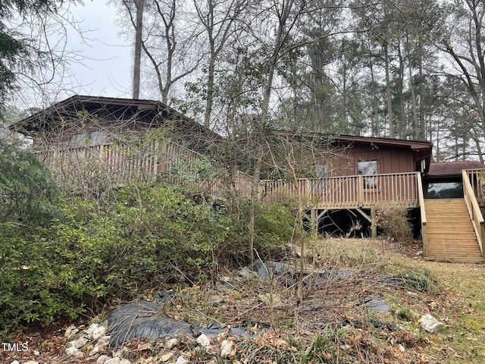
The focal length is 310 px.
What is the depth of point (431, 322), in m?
3.314
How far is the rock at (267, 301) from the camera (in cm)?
361.5
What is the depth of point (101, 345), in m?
3.045
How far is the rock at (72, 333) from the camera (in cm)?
338.3
